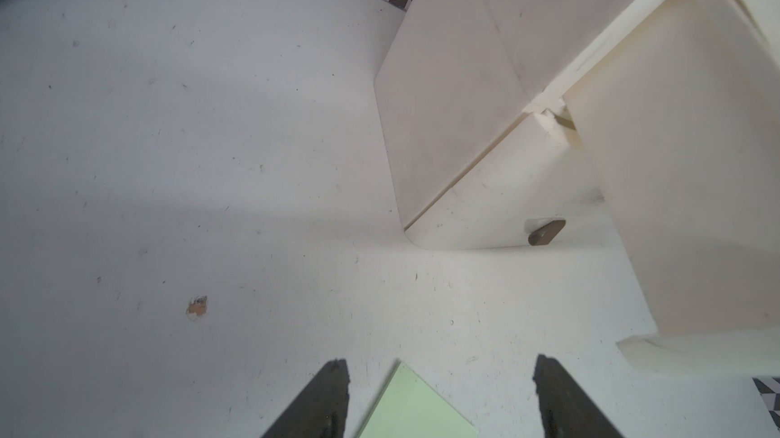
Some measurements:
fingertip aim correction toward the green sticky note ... left by 0.9 centimetres, then down by 13.7 centimetres
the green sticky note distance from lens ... 20.7 centimetres
